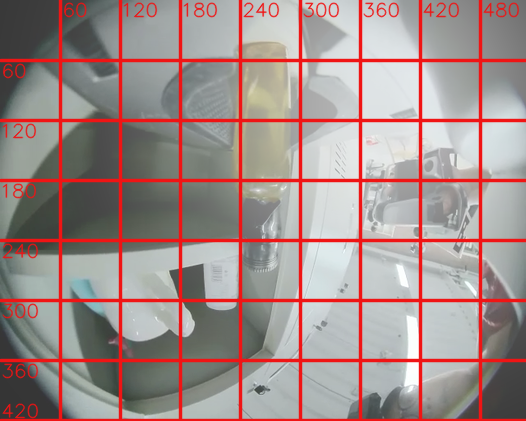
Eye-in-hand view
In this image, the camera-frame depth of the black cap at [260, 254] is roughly 100 mm.
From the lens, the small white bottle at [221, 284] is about 129 mm away.
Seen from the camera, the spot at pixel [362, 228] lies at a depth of 4342 mm.
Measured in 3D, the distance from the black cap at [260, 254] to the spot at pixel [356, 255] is 6029 mm.
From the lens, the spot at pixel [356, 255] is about 4295 mm away.
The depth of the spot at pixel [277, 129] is 77 mm.
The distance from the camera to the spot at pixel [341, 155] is 155 mm.
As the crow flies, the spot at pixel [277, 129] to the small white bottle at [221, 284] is 162 mm.
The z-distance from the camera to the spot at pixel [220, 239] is 118 mm.
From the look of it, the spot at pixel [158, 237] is 94 mm from the camera.
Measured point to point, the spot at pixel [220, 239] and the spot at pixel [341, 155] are 197 mm apart.
